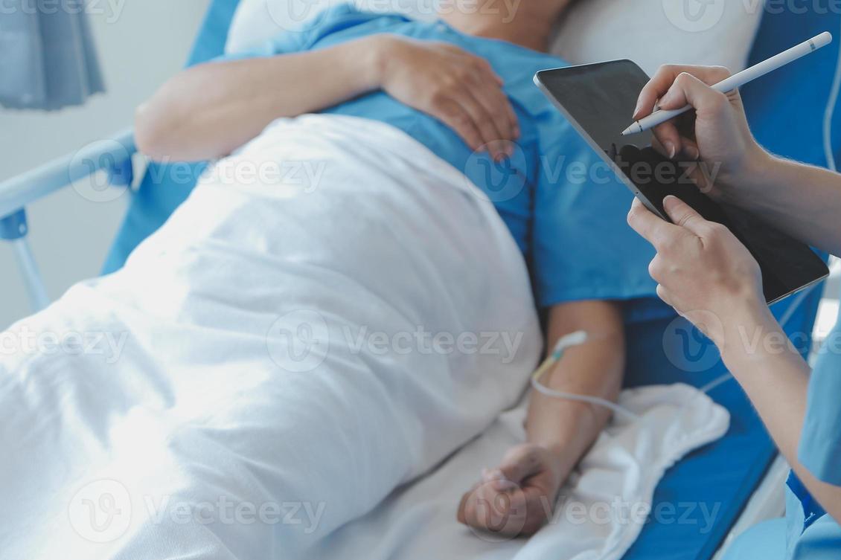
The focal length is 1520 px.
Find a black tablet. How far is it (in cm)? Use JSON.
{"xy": [662, 174], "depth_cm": 104.9}
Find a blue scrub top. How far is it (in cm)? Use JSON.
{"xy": [519, 186], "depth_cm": 150.9}
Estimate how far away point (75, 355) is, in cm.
120.3
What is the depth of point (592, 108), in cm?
107.4
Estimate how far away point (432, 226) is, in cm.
139.0
